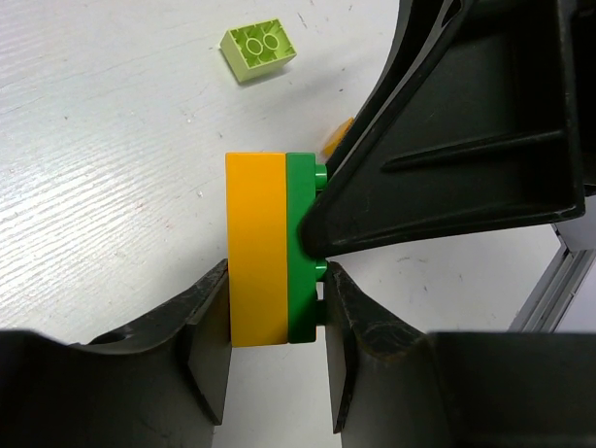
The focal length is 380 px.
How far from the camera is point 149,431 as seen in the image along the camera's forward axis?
2.50 inches

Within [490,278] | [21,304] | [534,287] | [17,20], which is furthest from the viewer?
[534,287]

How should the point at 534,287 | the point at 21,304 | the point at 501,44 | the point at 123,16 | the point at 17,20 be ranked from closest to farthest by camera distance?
the point at 501,44, the point at 21,304, the point at 17,20, the point at 123,16, the point at 534,287

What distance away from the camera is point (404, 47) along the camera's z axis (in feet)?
0.483

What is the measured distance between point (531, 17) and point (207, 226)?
0.688 feet

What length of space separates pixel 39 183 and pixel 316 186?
7.08 inches

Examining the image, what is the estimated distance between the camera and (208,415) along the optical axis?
0.310 feet

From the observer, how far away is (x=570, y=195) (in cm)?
10.7

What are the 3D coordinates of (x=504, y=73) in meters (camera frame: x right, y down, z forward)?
(0.060, -0.044, 0.112)

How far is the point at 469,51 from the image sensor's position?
0.364 ft

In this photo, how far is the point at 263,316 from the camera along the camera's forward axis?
12.5 centimetres

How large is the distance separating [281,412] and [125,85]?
24.6 cm

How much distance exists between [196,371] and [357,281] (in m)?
0.244

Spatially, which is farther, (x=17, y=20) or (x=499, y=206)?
(x=17, y=20)

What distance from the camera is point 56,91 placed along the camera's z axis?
22.9 cm

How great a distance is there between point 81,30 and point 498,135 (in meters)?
0.256

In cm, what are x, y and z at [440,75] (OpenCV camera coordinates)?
(4.2, -4.4, 11.2)

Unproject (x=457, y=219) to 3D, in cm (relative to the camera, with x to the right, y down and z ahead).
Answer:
(5.0, -0.1, 11.9)

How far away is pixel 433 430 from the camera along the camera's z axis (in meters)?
0.041

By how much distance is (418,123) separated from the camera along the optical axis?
0.115 metres

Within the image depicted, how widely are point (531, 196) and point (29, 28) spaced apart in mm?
281

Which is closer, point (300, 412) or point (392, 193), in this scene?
point (392, 193)
